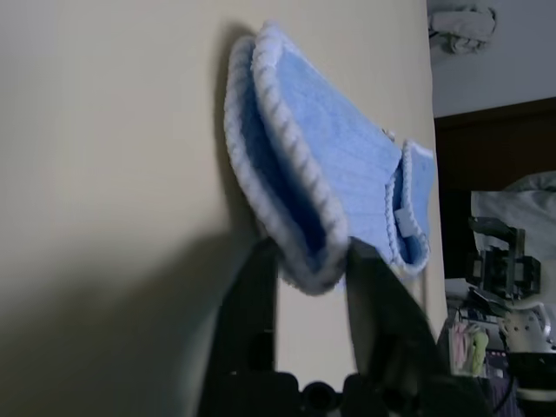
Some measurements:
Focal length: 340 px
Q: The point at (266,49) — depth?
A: 0.123m
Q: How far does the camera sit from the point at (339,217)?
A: 0.109m
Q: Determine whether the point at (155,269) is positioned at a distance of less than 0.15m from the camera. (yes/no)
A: Yes
